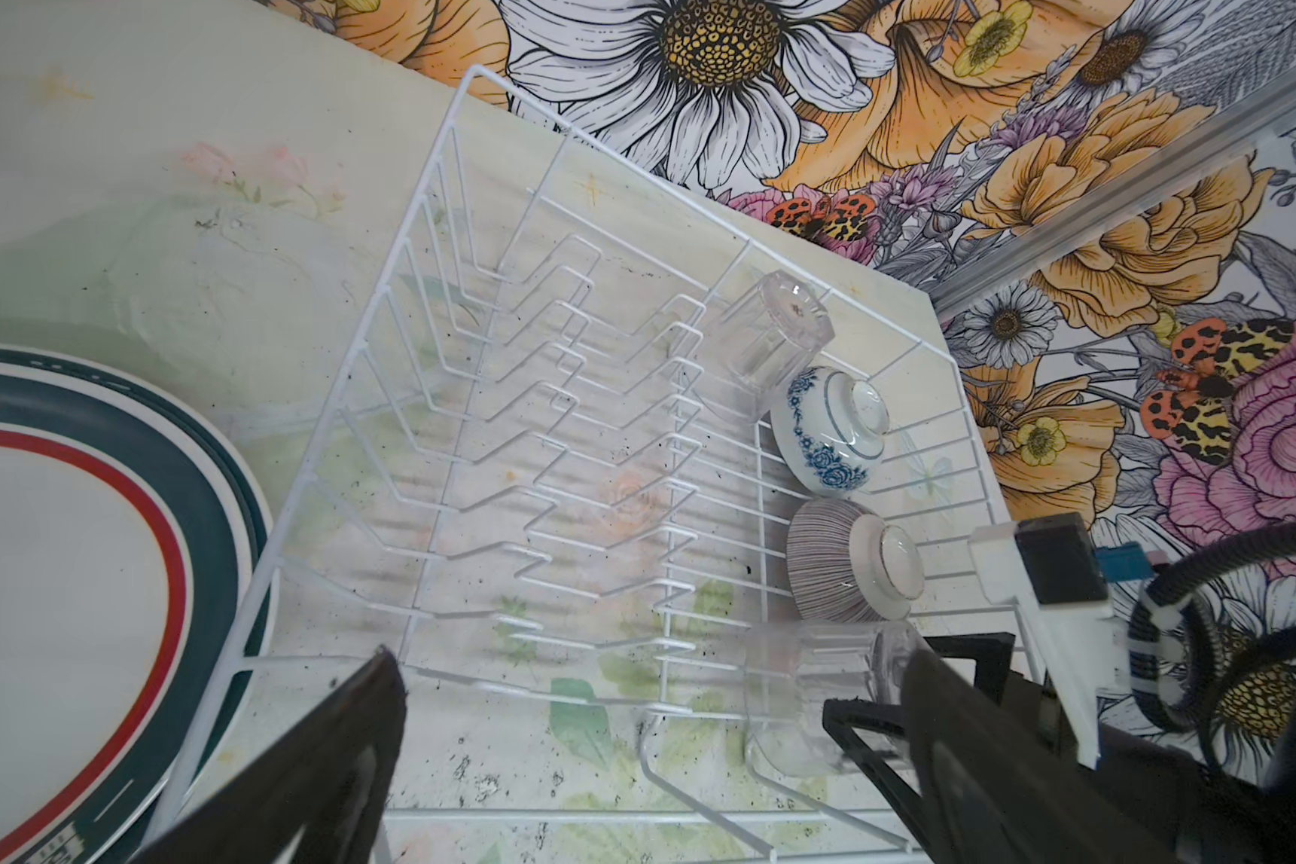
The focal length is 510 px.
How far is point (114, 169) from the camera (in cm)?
27.0
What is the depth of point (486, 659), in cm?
27.6
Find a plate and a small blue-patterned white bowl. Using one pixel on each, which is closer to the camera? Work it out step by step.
Plate: pixel (109, 508), depth ~ 20.1 cm
Small blue-patterned white bowl: pixel (832, 416), depth ~ 40.9 cm
Compare the depths: 20.1 < 40.9
Answer: plate
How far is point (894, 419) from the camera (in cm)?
59.4
